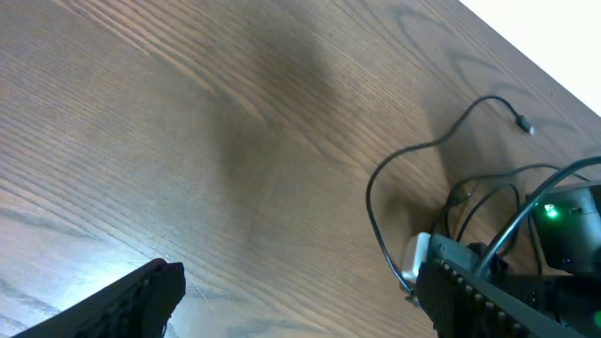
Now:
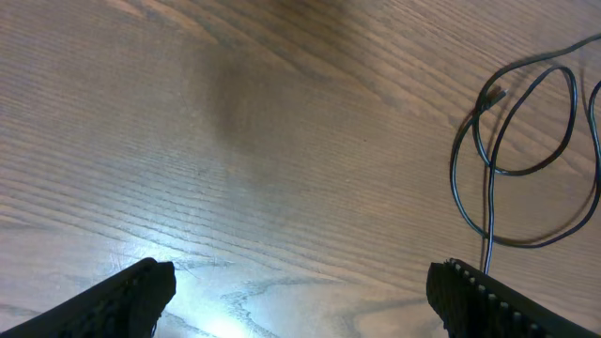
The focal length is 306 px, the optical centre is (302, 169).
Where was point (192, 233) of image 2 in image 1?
[215, 266]
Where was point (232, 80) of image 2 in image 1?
[271, 150]
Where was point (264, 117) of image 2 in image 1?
[289, 182]
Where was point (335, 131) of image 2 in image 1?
[340, 203]
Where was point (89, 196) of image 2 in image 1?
[142, 220]
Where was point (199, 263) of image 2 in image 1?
[215, 294]
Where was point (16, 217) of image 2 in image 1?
[80, 226]
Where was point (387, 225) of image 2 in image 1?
[371, 288]
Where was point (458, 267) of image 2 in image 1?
on the gripper
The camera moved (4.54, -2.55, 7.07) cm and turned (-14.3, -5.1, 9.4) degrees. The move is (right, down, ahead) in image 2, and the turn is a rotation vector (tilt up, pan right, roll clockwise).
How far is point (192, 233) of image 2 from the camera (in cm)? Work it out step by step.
Match in image 1: (215, 266)
Lens distortion: small
With the camera's turn undone = (215, 266) rotated by (14.3, 5.1, -9.4) degrees = (257, 196)
Disparity in x = 257 - 192 = 65 px
Pixels from centre = 257 - 302 = -45 px
Depth = (focal length * move right - pixels from centre * move ahead) / disparity = (306 * 4.54 - (-45) * 7.07) / 65 = (1389.24 - (-318.15)) / 65 = 1707.39 / 65 = 26.3 cm
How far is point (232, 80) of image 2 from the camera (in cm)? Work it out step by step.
Match in image 1: (271, 150)
Lens distortion: small
With the camera's turn undone = (271, 150) rotated by (14.3, 5.1, -9.4) degrees = (288, 74)
Disparity in x = 288 - 232 = 56 px
Pixels from centre = 288 - 302 = -14 px
Depth = (focal length * move right - pixels from centre * move ahead) / disparity = (306 * 4.54 - (-14) * 7.07) / 56 = (1389.24 - (-98.98)) / 56 = 1488.22 / 56 = 26.6 cm
